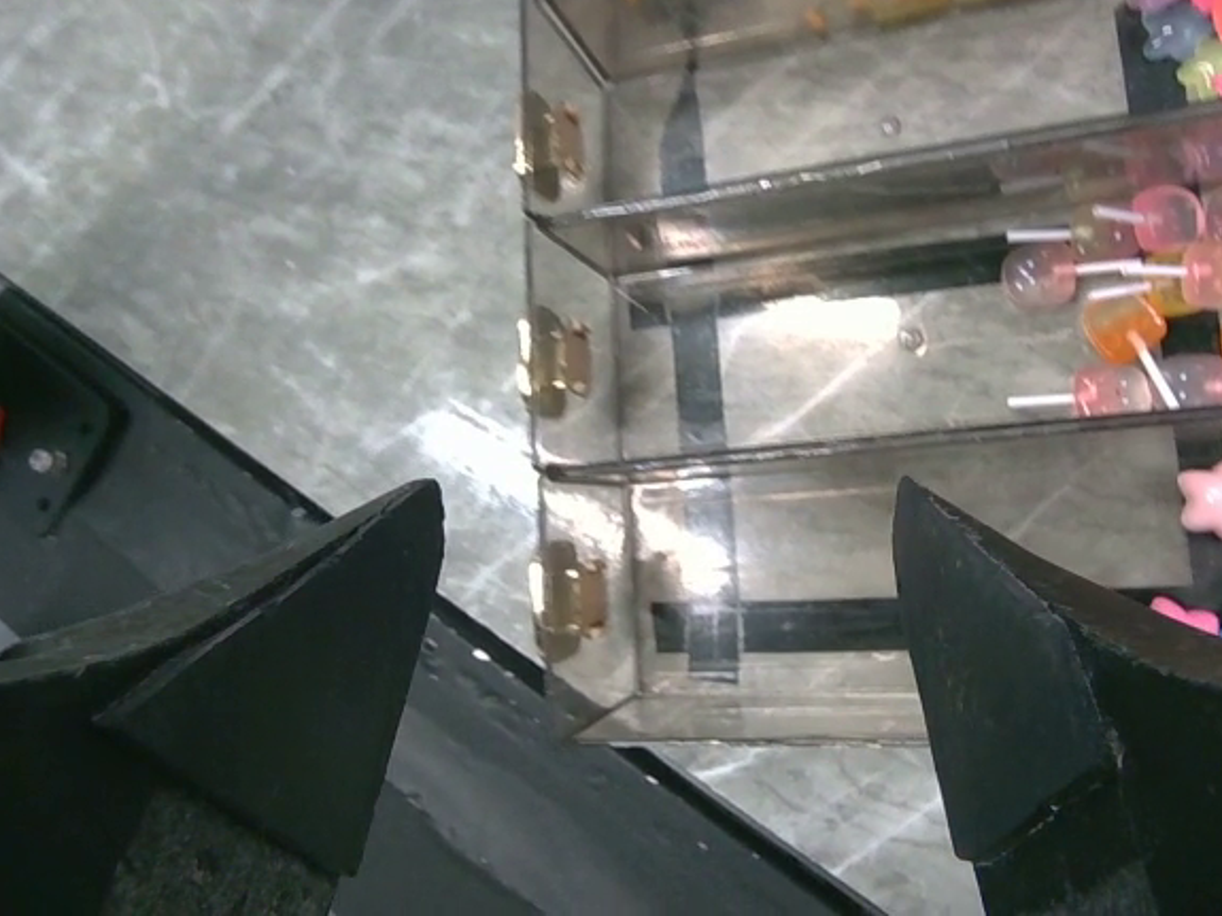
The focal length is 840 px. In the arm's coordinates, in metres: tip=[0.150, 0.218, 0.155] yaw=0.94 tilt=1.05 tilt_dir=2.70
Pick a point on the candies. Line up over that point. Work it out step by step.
Candies: pixel (1186, 290)
Where the gripper would land: (815, 516)
Offset right in the picture ≈ 0.116 m
Offset up in the picture ≈ 0.068 m
Picture right, in the arm's axes = (cos(yaw), sin(yaw)) = (cos(0.94), sin(0.94)) = (0.590, 0.808)
Picture up, in the arm's axes = (-sin(yaw), cos(yaw)) = (-0.808, 0.590)
Move = offset right × picture right + offset up × picture up = 0.116 × (0.590, 0.808) + 0.068 × (-0.808, 0.590) = (0.013, 0.134) m
Goal = tip + move = (0.150, 0.218) + (0.013, 0.134) = (0.163, 0.352) m
Length of the move = √(0.013² + 0.134²) = 0.135 m
Lined up before moving (within 0.02 m)? 0.135 ≥ 0.02, so no
